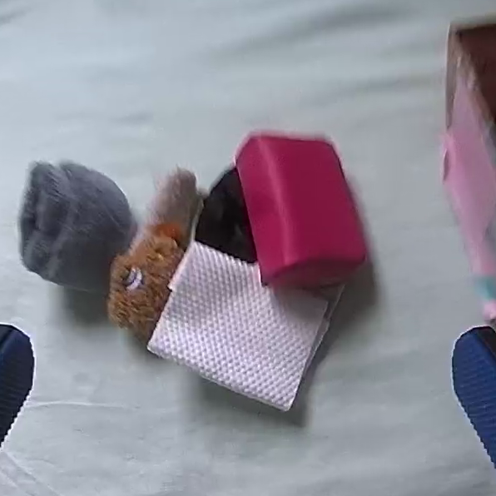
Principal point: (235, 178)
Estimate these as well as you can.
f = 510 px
- camera frame is x right, y down, z forward. where is the brown plush toy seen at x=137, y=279, in mm?
= (-66, 68, 329)
- What is the position of the pink pouch in mm, measured from the camera along the axes x right, y down, z forward?
= (42, 36, 293)
